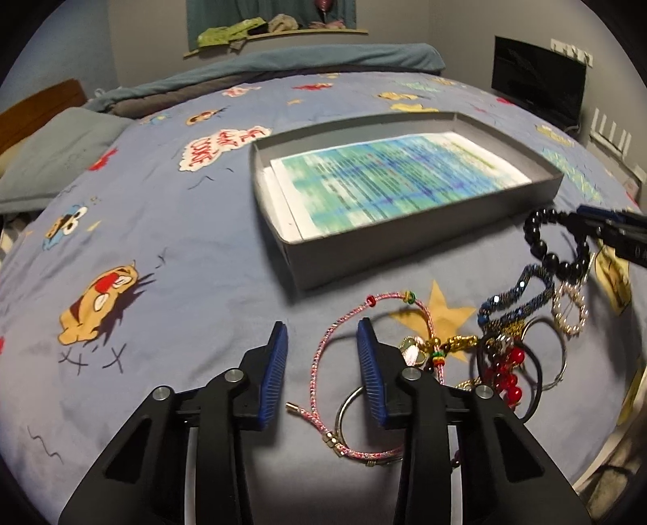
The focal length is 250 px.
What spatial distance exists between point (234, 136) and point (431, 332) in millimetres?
397

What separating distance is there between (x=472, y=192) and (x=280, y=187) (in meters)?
0.183

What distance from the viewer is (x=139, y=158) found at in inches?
14.24

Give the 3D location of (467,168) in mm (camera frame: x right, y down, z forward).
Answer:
(159, -109, 227)

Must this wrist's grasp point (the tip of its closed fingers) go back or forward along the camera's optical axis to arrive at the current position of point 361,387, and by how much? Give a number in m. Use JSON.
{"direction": "back", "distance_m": 0.023}

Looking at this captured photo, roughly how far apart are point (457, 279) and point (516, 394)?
8.0cm

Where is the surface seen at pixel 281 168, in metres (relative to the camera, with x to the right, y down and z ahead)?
(-0.045, -0.106, 0.250)

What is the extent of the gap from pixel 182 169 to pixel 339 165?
221mm

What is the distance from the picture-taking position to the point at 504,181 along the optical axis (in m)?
0.206

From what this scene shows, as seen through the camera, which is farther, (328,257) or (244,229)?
(244,229)

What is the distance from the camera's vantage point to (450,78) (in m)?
1.535

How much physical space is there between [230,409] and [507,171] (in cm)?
33.1

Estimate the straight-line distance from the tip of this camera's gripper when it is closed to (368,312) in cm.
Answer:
2.7

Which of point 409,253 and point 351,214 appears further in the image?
point 351,214

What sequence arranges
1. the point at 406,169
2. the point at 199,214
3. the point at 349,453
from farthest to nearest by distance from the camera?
the point at 406,169, the point at 199,214, the point at 349,453

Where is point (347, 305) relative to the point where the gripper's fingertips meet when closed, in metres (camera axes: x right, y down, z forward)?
(0.013, -0.014, 0.004)

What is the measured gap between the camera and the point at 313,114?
39.2cm

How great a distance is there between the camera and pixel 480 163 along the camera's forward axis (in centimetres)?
23.3

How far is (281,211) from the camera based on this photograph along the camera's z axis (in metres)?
0.197

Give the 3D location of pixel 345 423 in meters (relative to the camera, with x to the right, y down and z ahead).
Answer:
(0.010, 0.072, 0.098)

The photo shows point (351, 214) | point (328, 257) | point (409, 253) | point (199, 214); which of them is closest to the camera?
point (328, 257)

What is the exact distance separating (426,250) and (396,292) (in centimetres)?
4.3

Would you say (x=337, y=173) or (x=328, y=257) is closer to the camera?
(x=328, y=257)

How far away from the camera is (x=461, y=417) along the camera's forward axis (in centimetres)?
6.2

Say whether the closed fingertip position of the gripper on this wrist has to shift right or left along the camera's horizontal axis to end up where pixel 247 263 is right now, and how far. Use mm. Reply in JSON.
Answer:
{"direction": "left", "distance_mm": 51}

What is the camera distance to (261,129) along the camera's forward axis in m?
0.359

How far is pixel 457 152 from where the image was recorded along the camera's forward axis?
25.3cm
